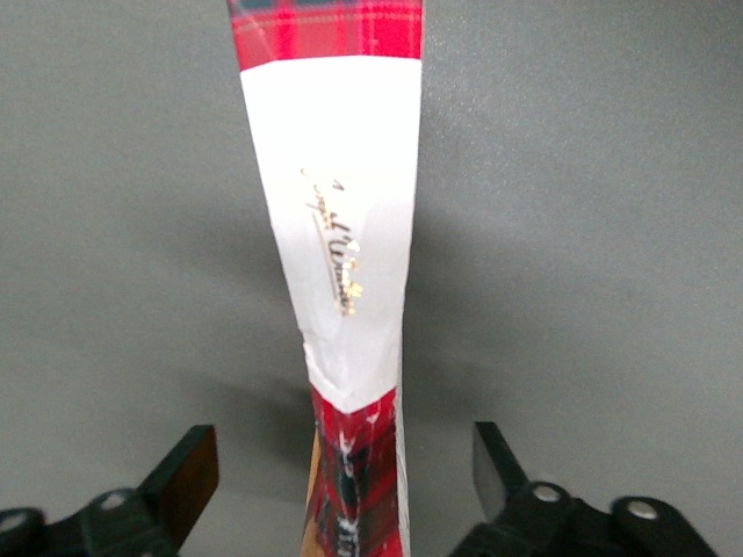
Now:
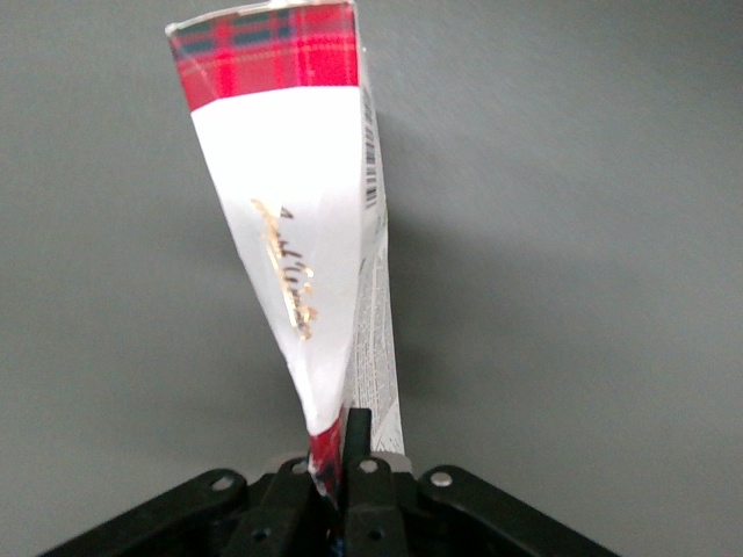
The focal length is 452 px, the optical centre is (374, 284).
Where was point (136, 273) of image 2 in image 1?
[127, 264]
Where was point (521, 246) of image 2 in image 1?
[576, 285]
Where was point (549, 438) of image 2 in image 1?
hidden
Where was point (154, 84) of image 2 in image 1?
[175, 47]
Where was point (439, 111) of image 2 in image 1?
[503, 120]
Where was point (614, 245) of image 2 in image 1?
[683, 296]
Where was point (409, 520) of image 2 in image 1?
on the gripper
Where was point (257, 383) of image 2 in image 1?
[252, 405]
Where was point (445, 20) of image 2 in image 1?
[525, 13]
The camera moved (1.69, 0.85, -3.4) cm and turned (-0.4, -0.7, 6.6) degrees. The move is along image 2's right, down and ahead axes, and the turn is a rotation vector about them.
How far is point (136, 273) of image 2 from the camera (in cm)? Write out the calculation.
In image 1: (127, 264)
Lens distortion: small
With the camera's turn undone = (127, 264) rotated by (0.4, 0.7, -6.6) degrees = (133, 289)
Disparity in y = 289 − 273 = 16 px
Pixels from centre = 289 − 284 = 5 px
Depth = (focal length × move down − pixels from centre × move ahead) / disparity = (452 × 0.85 − 5 × (-3.4)) / 16 = (384.2 − (-17)) / 16 = 401.2 / 16 = 25.1 cm
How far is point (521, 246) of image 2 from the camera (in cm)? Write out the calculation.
In image 1: (576, 285)
Lens distortion: small
With the camera's turn undone = (576, 285) rotated by (0.4, 0.7, -6.6) degrees = (581, 258)
Disparity in x = 581 − 521 = 60 px
Pixels from centre = 581 − 374 = 207 px
Depth = (focal length × move right − pixels from centre × move ahead) / disparity = (452 × 1.69 − 207 × (-3.4)) / 60 = (763.88 − (-703.8)) / 60 = 1467.68 / 60 = 24.5 cm
